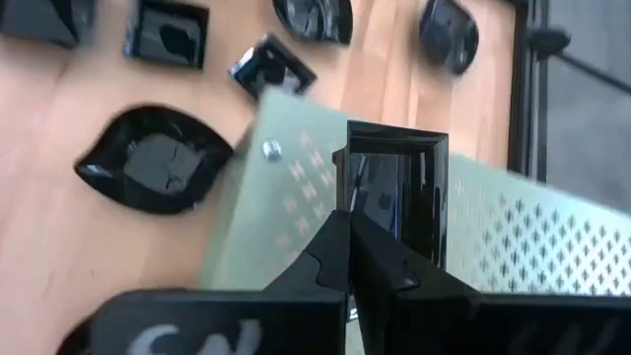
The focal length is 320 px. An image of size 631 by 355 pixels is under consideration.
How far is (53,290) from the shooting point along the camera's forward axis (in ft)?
0.762

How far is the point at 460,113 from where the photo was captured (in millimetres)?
394

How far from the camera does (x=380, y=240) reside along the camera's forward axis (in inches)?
3.22

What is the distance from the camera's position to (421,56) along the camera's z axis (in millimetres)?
385

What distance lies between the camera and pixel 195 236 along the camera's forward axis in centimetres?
27.1

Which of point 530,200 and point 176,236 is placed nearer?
point 530,200

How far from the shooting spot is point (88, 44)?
261 mm

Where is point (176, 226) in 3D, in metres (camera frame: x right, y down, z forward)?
(-0.116, 0.041, 0.267)

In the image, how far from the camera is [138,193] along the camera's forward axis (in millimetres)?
247

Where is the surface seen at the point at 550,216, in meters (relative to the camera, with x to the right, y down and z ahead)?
(0.151, 0.025, 0.204)

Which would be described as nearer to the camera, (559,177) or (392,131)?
(392,131)

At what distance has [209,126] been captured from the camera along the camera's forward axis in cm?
26.8

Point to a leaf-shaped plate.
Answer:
(153, 173)

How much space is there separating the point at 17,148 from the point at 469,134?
0.443 m

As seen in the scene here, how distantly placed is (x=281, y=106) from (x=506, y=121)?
0.380 metres

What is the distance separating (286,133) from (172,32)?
19.7cm

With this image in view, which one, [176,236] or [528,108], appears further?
[528,108]

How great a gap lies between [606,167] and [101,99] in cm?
243.8
